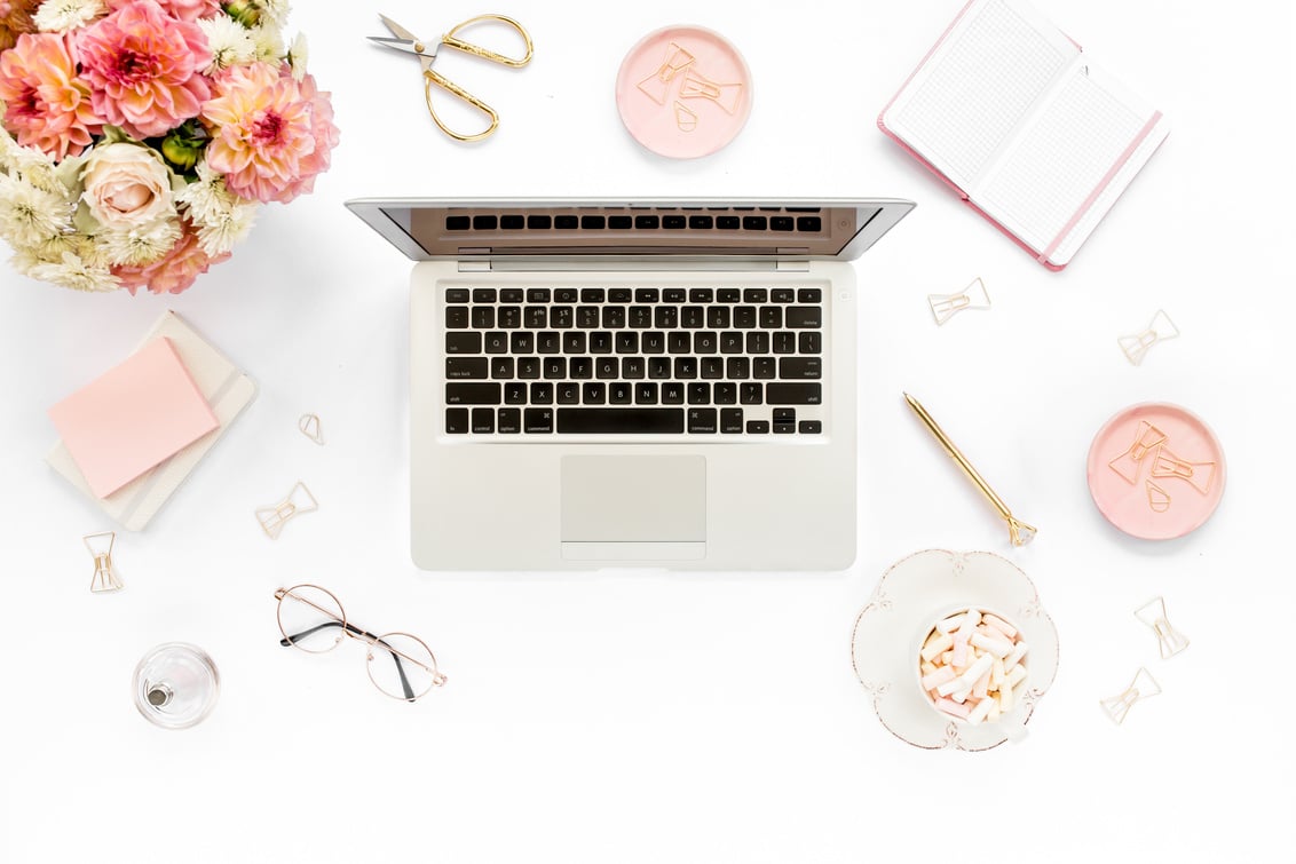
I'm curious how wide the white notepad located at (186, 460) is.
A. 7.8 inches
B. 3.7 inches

B.

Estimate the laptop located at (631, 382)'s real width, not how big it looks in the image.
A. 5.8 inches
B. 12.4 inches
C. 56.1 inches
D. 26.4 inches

B.

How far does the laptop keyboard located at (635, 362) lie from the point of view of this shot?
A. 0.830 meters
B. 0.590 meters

A.

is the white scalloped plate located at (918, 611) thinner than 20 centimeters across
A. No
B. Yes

B.

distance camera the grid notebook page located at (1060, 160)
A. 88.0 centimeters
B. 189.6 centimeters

A.

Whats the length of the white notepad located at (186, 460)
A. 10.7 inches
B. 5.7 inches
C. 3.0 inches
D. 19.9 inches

B.

